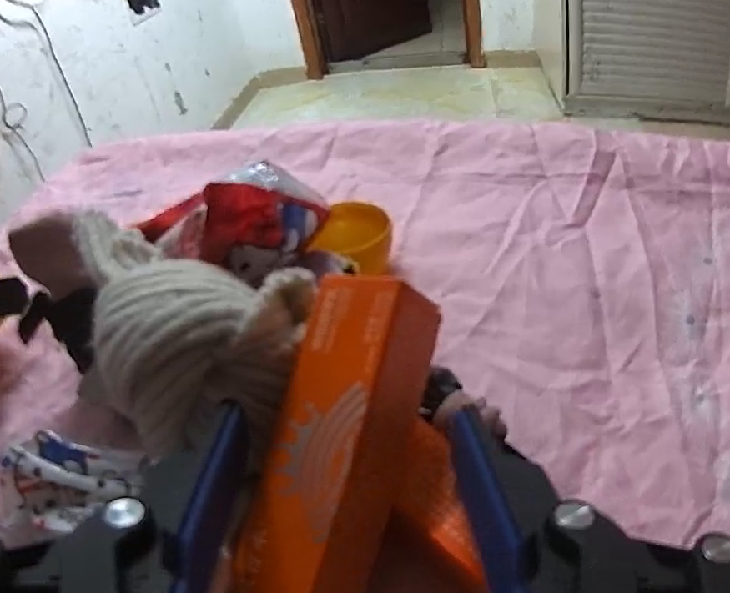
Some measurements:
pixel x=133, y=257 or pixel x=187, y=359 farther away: pixel x=133, y=257
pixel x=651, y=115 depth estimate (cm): 174.3
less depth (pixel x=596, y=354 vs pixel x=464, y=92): pixel x=596, y=354
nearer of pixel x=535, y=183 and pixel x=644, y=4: pixel x=535, y=183
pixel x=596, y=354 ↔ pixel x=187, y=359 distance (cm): 13.5
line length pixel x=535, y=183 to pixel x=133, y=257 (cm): 18.7
